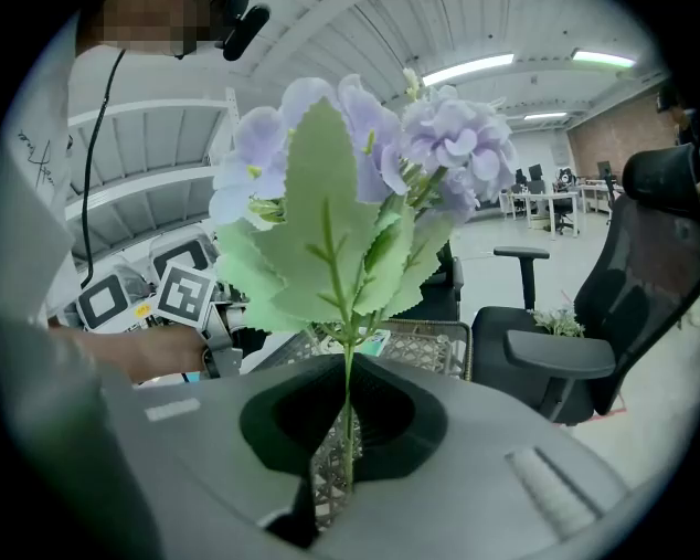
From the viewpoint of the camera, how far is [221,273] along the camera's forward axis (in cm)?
8.4

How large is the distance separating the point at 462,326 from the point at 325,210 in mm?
511

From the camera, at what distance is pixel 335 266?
0.249 feet

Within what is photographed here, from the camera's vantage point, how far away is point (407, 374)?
0.246ft

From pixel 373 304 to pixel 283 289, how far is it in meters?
0.048

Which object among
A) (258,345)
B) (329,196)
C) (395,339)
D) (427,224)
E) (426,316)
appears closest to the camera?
(329,196)

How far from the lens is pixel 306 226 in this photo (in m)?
0.065

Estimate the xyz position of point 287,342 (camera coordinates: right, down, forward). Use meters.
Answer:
(-0.256, 0.259, 0.641)

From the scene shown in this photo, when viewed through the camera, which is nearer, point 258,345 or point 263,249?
point 263,249

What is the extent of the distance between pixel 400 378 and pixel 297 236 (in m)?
0.080

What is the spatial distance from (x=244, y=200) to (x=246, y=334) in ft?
0.712

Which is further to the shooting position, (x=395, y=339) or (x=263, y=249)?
(x=395, y=339)

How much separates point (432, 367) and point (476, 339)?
0.365m

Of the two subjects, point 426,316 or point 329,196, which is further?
point 426,316

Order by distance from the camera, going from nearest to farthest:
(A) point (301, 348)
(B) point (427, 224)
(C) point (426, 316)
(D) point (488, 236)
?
(B) point (427, 224)
(A) point (301, 348)
(C) point (426, 316)
(D) point (488, 236)

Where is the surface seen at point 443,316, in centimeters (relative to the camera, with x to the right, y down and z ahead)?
(47.3, 18.8, 77.6)

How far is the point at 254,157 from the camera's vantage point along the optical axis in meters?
0.075

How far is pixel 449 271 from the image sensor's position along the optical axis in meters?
0.921

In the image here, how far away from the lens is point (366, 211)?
6.6 cm

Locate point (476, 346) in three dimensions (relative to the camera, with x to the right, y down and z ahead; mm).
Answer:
(478, 255, 522)

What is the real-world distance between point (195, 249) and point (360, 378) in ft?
2.998

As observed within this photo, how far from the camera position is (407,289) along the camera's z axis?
101 millimetres

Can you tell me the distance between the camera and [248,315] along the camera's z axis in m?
0.092
